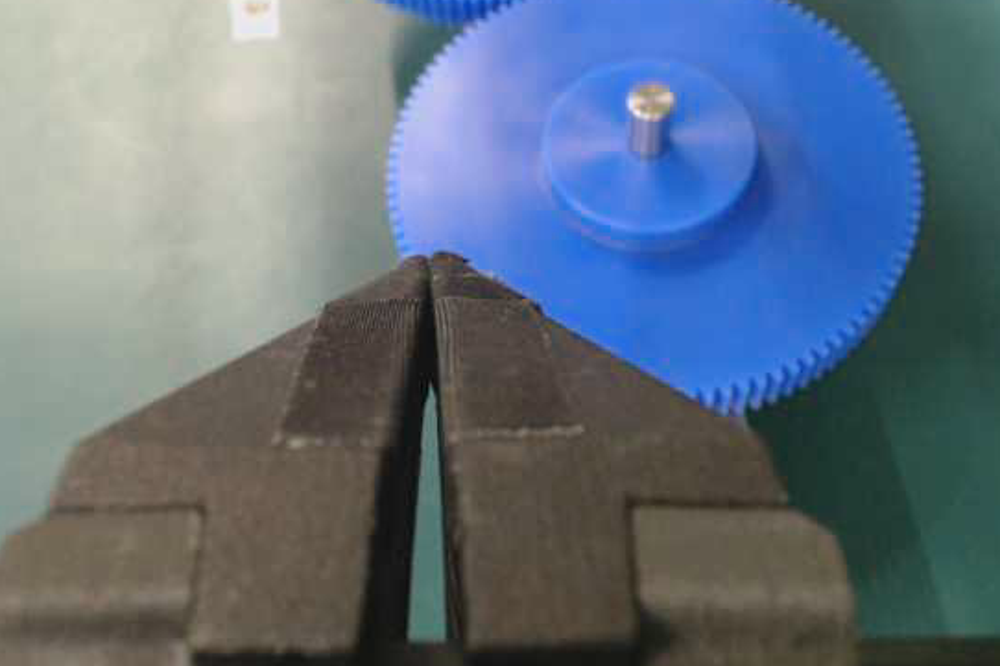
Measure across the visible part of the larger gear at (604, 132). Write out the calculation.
Actual span ≈ 15.0 cm
Edge pixels: (442, 52), (897, 278)
Span in pixels = √((897 - 442)² + (278 - 52)²) = 508 px
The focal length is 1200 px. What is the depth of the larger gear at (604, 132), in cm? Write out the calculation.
Distance from the camera = focal length · actual span / span in pixels = 1200 · 15.0 / 508 = 35.4 cm
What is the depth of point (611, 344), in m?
0.318
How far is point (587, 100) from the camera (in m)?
0.347
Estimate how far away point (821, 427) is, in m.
0.354
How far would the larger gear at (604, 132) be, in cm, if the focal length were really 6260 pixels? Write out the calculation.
Distance from the camera = focal length · actual span / span in pixels = 6260 · 15.0 / 508 = 184.8 cm
